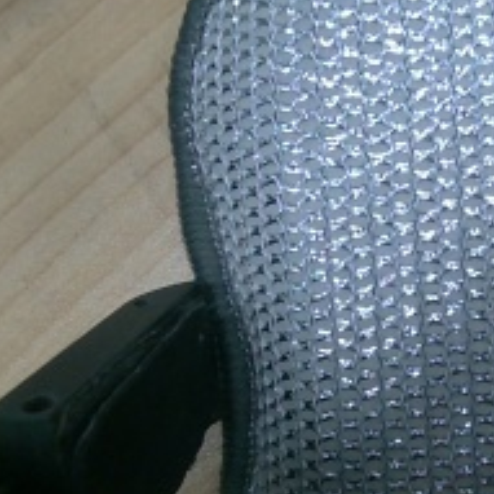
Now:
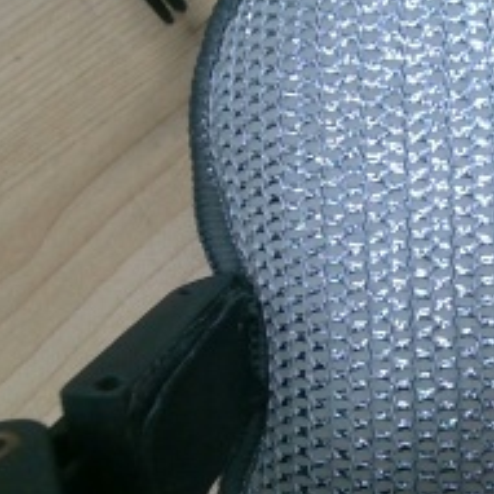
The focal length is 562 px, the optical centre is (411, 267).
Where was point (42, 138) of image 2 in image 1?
out of view
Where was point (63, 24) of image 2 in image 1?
out of view
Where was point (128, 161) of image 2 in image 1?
out of view
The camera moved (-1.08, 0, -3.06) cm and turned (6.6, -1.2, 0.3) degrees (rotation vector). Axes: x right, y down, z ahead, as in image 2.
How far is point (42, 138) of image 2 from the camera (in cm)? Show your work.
In image 1: out of view, so can't triangulate
Estimated depth ~ 14.6 cm
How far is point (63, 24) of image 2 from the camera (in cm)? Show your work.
In image 1: out of view, so can't triangulate
Estimated depth ~ 15.0 cm
